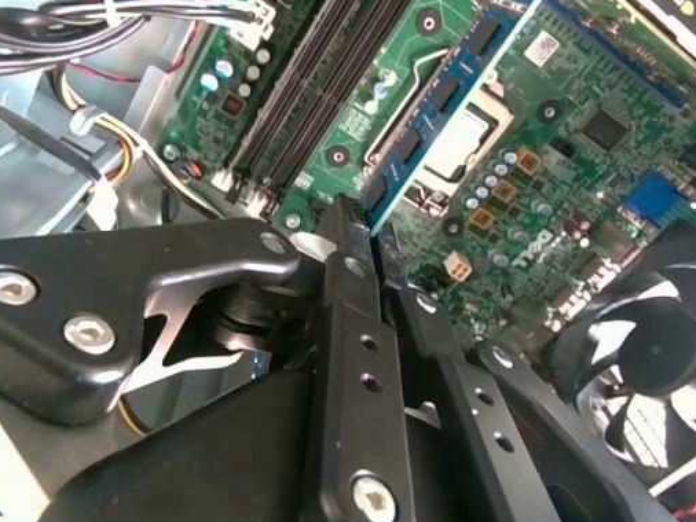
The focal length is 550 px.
Query: Tell me the distance from the viewpoint to the surface at 388,491.
A) 11.0 inches B) 5.4 inches C) 2.7 inches D) 1.3 inches
Result: C
Query: Work out how far the surface at 476,412 is from the camera's viewpoint.
A) 23.2 inches B) 3.6 inches C) 6.7 inches D) 12.4 inches
Result: B
Query: What distance separates the surface at 593,499 from the camera?
A) 2.4 inches B) 3.8 inches
Result: B
